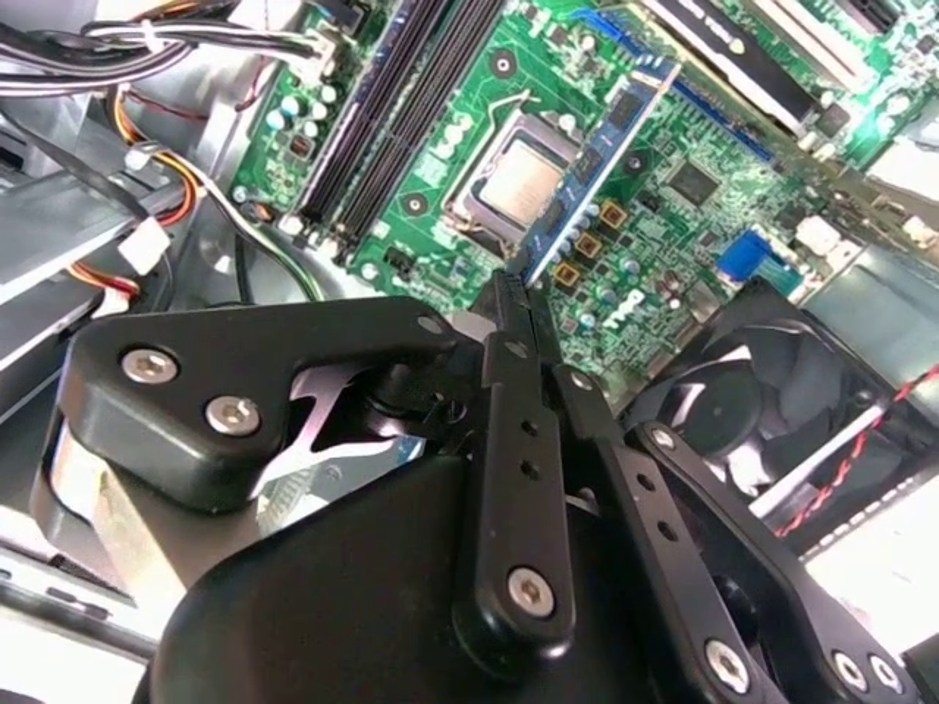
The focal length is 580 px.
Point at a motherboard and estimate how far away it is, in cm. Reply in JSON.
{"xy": [643, 154], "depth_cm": 26.9}
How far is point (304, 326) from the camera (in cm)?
9.8
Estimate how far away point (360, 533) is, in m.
0.071
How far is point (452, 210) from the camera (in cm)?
28.3
